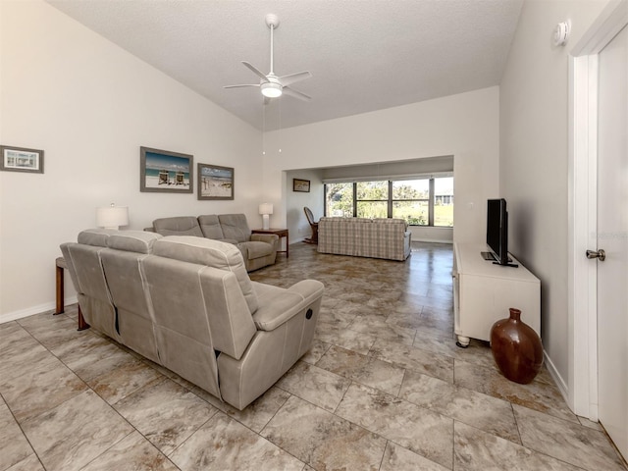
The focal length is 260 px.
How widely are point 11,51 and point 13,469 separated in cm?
372

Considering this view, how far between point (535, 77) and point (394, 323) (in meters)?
2.44

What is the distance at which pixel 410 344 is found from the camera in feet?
6.86

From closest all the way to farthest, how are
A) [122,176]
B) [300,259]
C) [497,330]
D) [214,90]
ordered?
[497,330] < [122,176] < [214,90] < [300,259]

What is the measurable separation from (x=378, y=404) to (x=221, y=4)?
3.97m

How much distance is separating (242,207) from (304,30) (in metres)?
3.71

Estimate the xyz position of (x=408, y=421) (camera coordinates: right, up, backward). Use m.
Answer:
(0.49, -0.96, -1.33)

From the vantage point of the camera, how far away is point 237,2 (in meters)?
2.76

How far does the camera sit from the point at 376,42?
10.8 ft

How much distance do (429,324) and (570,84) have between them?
6.53 ft

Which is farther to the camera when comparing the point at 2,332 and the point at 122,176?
the point at 122,176

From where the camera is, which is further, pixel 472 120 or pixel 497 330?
pixel 472 120

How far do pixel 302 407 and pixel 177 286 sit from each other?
955mm

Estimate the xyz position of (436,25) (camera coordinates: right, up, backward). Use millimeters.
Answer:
(1404, 2419, -2955)

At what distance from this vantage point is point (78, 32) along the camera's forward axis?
3115 millimetres

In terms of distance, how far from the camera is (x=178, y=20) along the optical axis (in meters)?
3.05

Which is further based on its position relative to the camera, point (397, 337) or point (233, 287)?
point (397, 337)

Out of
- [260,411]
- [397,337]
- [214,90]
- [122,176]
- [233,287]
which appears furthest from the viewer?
[214,90]

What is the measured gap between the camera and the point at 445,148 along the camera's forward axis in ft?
15.0

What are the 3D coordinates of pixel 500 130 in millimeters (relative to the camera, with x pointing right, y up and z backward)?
(2908, 1625, -4000)

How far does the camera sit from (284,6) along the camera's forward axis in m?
2.78

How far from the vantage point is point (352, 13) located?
9.30 ft

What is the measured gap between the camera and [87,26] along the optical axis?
318cm
